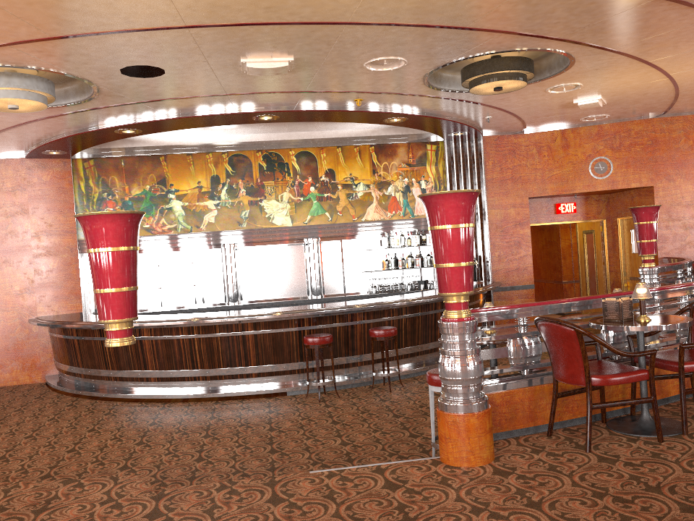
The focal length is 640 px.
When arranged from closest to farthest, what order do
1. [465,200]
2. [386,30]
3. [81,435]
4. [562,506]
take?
[562,506] → [465,200] → [386,30] → [81,435]

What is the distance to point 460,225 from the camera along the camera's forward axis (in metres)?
3.77

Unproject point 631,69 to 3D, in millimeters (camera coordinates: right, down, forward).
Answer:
(3311, -2225, 7471)

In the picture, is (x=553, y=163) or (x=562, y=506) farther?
(x=553, y=163)

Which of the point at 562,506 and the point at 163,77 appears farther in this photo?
the point at 163,77

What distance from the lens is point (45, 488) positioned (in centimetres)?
392

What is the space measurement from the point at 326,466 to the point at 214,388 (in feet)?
10.8

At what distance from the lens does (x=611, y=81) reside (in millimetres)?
8003

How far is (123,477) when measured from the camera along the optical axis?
4.02 m

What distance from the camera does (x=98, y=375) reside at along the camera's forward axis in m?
8.65

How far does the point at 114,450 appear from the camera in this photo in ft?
19.9

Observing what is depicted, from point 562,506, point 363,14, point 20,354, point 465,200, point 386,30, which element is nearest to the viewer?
point 562,506

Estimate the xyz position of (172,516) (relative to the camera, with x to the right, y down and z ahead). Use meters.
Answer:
(-0.91, 1.33, 3.34)

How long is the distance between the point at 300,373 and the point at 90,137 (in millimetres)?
4346

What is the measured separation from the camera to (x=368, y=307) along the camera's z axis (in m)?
8.01

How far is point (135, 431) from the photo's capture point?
6694 millimetres

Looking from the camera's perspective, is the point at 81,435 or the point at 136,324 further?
the point at 136,324

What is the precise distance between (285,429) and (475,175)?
6351 mm

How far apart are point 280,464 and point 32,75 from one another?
174 inches

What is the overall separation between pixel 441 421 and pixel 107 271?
2123 millimetres

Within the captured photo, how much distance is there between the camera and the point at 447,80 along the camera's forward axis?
307 inches

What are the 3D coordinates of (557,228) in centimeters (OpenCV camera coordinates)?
(460, -70, 1405)

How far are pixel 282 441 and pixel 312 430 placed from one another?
401mm
